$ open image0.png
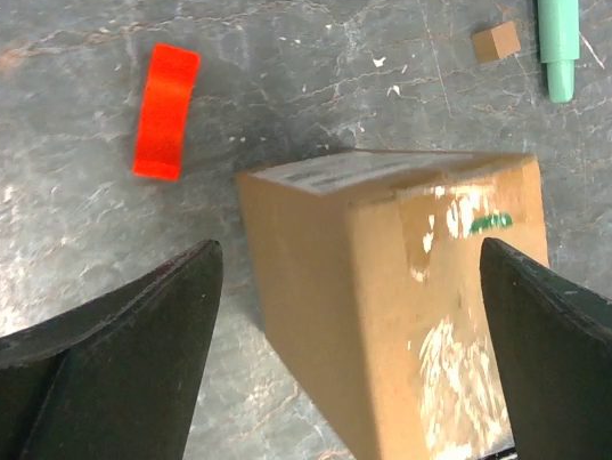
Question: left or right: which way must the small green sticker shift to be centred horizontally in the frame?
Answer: left

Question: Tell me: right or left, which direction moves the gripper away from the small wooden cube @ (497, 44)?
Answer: left

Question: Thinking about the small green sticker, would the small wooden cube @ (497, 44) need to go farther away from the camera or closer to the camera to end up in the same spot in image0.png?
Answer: closer

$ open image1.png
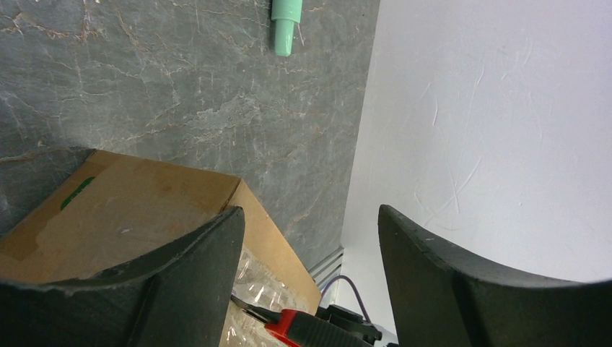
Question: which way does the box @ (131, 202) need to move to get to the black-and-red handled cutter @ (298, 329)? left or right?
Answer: right

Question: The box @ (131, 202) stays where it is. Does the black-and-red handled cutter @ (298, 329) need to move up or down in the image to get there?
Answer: up

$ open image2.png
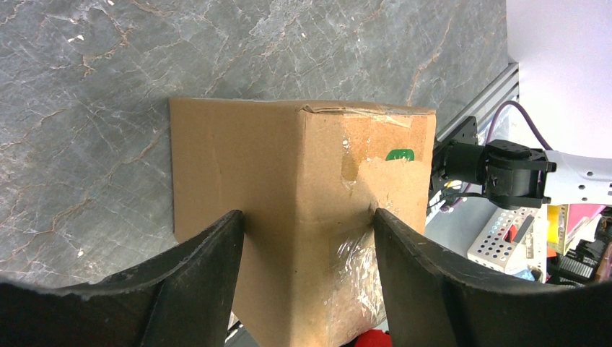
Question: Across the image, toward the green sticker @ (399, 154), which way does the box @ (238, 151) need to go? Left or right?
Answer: right

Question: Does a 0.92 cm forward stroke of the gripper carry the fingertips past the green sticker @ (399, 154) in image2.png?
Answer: No

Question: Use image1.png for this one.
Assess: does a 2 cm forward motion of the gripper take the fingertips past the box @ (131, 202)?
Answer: Yes

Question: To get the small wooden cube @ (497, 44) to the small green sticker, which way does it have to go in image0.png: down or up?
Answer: down

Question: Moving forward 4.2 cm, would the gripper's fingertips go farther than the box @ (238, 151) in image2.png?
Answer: Yes

